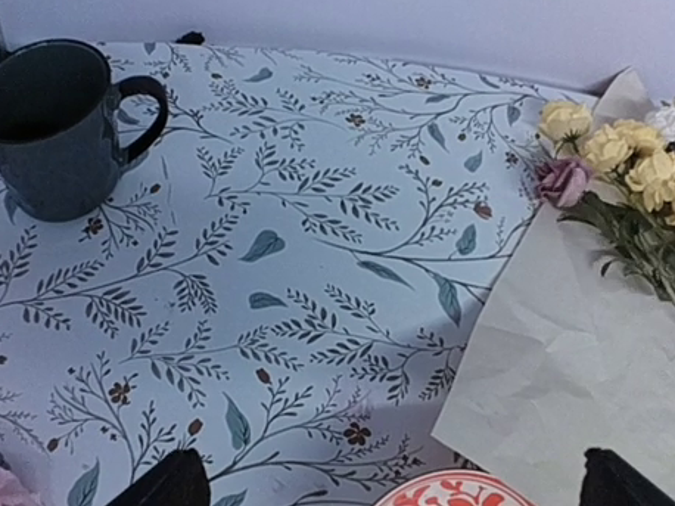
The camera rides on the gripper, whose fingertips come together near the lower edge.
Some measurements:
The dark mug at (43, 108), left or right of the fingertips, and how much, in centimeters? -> left 23.1
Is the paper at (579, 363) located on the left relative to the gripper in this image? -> no
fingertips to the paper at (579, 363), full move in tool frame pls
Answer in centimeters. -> right 13.6 / down 14.6 / forward 20.1
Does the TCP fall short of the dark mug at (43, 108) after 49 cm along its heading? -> no
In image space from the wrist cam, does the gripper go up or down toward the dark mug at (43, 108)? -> up
